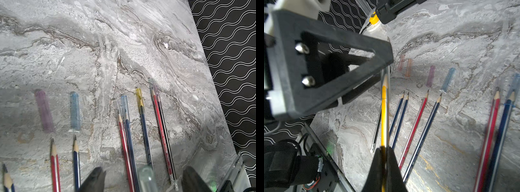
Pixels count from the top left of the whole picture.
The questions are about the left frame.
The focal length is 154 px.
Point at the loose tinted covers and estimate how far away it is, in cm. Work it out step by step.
Location: (44, 111)
Edge pixels: (39, 90), (50, 132)
Size in the image = sqrt((50 - 39)^2 + (132 - 90)^2) = 43 px
True size: about 4.8 cm
Depth = focal length * true size / size in the image = 154 * 4.8 / 43 = 17.2 cm
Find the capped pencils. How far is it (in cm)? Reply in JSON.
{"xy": [144, 121], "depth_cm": 28.4}
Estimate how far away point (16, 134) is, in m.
0.16
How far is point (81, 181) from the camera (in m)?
0.19
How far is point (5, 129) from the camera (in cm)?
15.3
